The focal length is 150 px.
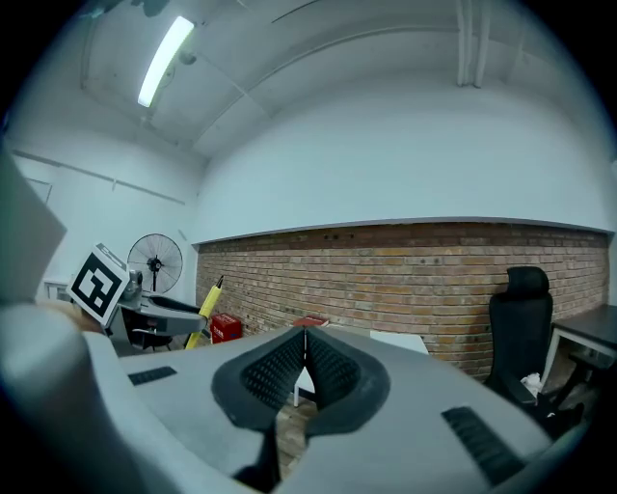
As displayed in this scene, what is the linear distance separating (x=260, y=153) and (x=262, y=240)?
0.968 m

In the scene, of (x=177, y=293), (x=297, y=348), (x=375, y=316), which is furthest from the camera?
(x=177, y=293)

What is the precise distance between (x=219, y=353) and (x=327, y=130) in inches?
55.94

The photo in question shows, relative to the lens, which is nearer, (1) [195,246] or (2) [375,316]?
(2) [375,316]

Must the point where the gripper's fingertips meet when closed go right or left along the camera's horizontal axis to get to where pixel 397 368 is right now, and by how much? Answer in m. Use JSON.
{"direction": "right", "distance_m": 0.048}

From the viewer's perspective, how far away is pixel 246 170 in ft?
4.792

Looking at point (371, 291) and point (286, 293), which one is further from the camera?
point (286, 293)

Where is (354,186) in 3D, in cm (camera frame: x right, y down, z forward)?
(28.0, -38.4, 85.0)

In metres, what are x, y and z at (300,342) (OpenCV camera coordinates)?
(-0.007, 0.072, 0.100)

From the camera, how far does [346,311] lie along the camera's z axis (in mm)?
890

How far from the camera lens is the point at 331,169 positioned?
94.6 centimetres

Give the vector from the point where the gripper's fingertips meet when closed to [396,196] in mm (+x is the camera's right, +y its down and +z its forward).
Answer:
(497, -344, 616)

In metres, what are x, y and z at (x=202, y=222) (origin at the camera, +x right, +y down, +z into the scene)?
(-1.537, -0.371, 1.816)

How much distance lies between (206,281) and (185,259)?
0.594 metres

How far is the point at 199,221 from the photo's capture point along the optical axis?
190.6cm

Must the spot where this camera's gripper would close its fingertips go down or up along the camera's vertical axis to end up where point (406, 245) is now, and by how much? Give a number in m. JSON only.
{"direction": "up", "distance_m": 0.068}

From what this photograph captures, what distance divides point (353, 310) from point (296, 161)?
3.980 feet

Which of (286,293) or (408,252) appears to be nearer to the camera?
(408,252)

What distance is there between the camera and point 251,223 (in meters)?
1.256

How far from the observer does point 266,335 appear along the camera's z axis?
0.302 feet

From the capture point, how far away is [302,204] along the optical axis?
101.7 cm

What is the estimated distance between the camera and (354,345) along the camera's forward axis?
7.6 cm

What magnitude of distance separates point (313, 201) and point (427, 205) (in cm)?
69.4

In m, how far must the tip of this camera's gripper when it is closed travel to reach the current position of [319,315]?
0.961

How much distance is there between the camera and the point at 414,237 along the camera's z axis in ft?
2.518

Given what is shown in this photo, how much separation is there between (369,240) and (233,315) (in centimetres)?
152.8

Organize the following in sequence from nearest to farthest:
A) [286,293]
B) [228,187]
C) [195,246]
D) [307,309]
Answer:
[307,309] → [286,293] → [228,187] → [195,246]
